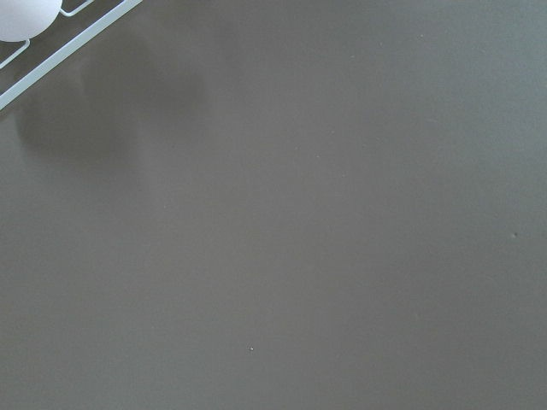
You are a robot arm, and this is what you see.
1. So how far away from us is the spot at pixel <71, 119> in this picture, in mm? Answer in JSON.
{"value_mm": 396}
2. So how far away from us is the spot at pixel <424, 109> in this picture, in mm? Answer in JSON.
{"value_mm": 404}
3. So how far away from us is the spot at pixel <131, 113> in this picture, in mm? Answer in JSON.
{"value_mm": 399}
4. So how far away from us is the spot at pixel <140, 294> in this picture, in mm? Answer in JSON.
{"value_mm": 381}
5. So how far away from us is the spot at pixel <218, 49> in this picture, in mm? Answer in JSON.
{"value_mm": 408}
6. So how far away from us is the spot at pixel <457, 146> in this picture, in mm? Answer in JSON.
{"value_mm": 403}
